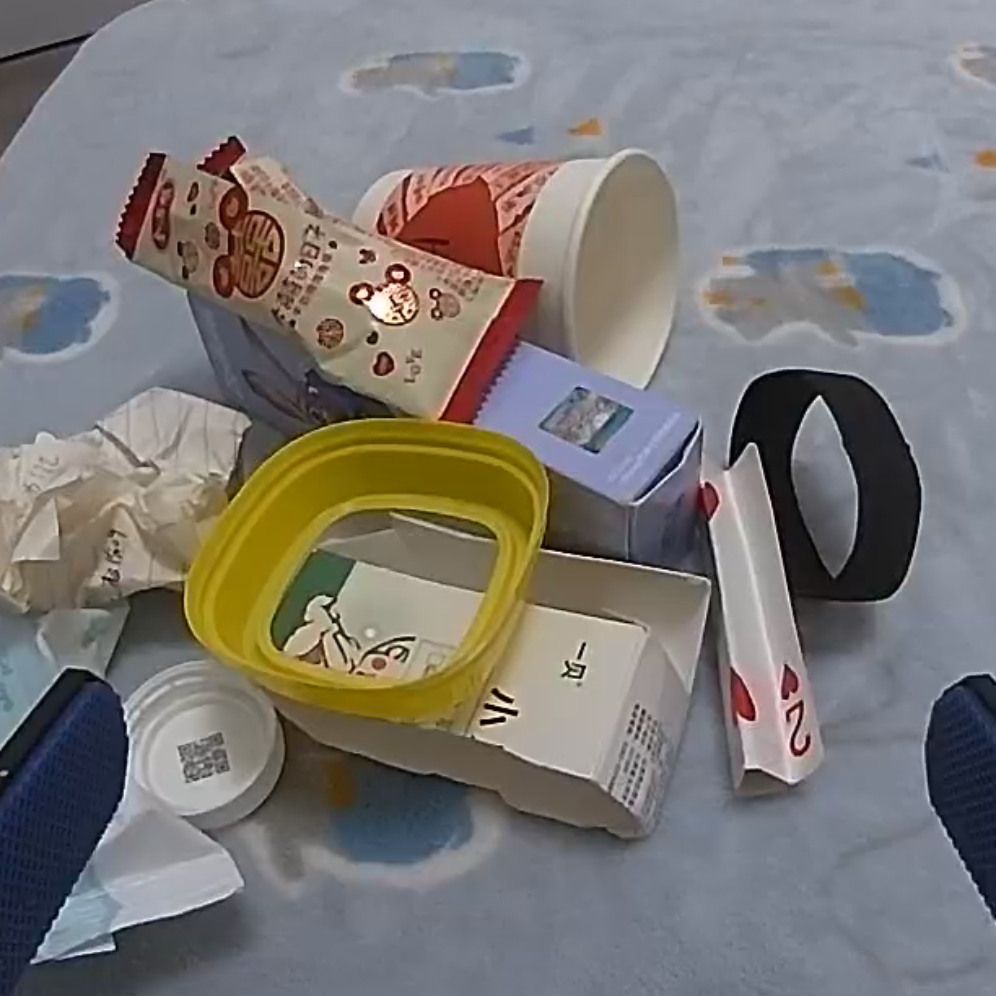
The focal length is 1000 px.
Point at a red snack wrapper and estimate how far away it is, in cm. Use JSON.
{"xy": [406, 329], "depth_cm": 23.0}
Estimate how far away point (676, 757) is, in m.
0.205
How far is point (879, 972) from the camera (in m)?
0.164
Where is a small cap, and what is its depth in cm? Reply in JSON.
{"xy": [205, 739], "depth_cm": 21.4}
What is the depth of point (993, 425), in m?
0.267
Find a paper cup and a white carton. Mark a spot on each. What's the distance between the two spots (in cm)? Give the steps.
Paper cup: pixel (586, 225), depth ≈ 24.2 cm
White carton: pixel (576, 725), depth ≈ 18.5 cm
Offset across the image ≈ 10.5 cm
Depth offset = 24.2 - 18.5 = 5.7 cm
Total distance = sqrt(offset across the image^2 + depth offset^2) = sqrt(10.5^2 + 5.7^2) = 11.9 cm
